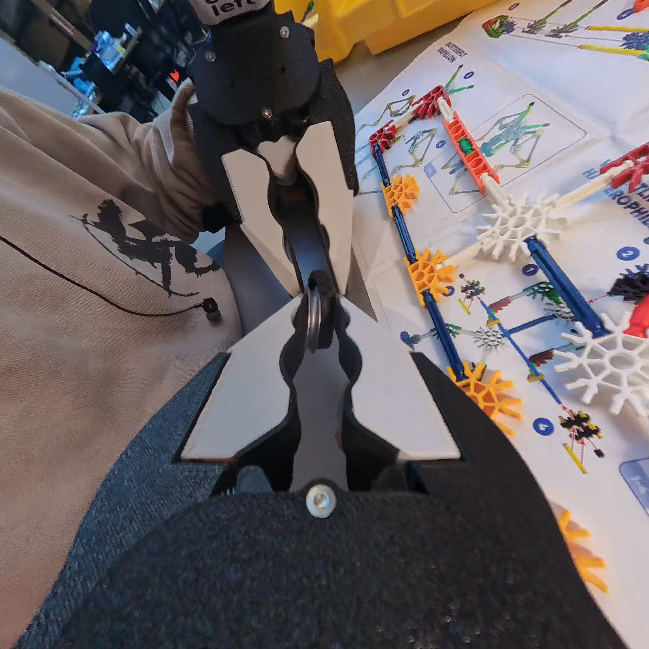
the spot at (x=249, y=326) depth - 0.250 m.
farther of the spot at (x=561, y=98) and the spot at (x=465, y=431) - The spot at (x=561, y=98).
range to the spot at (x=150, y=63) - 3.375 m.
